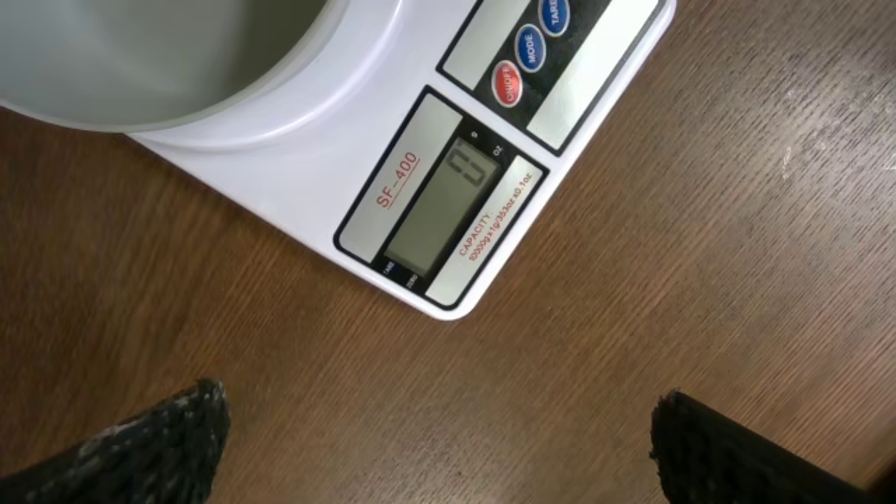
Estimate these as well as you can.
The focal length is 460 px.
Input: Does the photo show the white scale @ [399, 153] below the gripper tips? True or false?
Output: false
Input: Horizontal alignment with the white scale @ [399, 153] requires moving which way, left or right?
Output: left
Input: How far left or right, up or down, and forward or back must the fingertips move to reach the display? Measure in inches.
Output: right: 0 inches, up: 1 inch, forward: 4 inches
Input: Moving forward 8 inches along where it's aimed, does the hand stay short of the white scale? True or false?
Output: false
